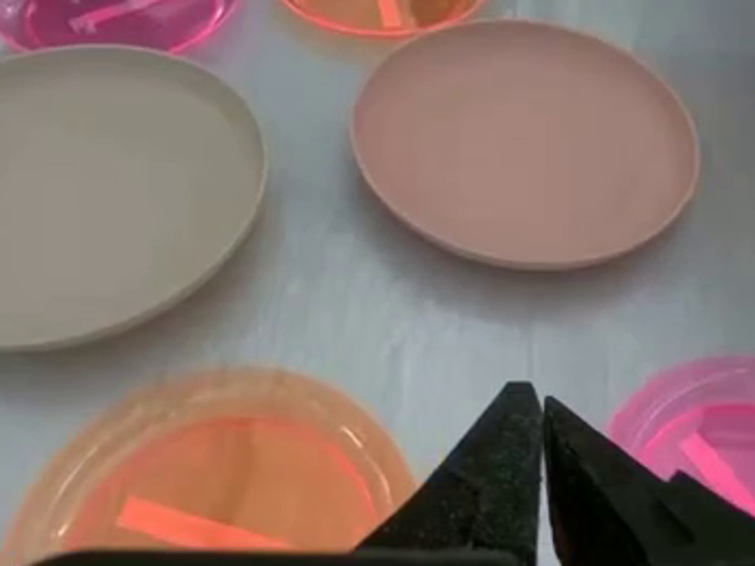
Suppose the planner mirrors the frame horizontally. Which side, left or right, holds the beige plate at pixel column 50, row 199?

right

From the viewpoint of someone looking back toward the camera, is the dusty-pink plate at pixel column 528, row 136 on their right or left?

left

